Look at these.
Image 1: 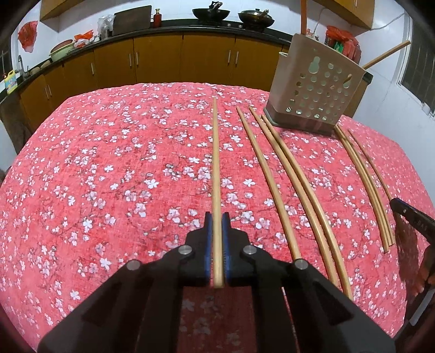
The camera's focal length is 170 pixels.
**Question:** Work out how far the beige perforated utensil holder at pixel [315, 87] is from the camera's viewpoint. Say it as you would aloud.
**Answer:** seventeen centimetres

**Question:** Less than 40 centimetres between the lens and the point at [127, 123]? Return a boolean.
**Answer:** true

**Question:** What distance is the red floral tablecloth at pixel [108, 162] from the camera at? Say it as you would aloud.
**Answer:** fifteen centimetres

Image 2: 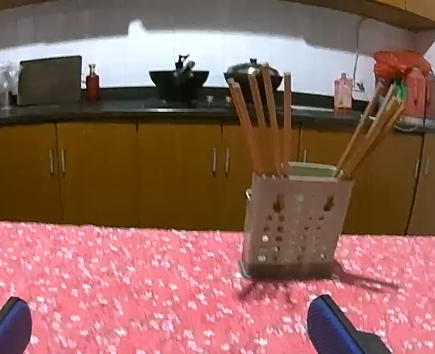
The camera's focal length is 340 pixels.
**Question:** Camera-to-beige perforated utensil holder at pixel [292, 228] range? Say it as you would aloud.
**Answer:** forty-two centimetres

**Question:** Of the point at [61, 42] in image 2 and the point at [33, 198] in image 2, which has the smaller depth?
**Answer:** the point at [33, 198] in image 2

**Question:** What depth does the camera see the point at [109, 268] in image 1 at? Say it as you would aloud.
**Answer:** nine centimetres

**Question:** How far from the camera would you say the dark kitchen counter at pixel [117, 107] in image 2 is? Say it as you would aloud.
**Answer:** one hundred fifty-five centimetres

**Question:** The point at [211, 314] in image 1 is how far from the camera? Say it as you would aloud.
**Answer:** eight centimetres

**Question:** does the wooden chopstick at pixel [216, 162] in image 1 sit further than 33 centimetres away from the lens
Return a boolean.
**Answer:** false

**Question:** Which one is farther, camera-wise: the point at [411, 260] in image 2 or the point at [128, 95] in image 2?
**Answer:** the point at [128, 95] in image 2

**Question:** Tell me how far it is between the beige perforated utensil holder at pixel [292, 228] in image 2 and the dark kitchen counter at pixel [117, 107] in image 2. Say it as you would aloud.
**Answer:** one hundred thirty-three centimetres

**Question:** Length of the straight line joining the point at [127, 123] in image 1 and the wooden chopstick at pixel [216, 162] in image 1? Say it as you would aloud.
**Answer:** fourteen centimetres

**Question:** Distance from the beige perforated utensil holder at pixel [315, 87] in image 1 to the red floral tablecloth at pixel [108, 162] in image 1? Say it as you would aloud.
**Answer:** twenty-eight centimetres

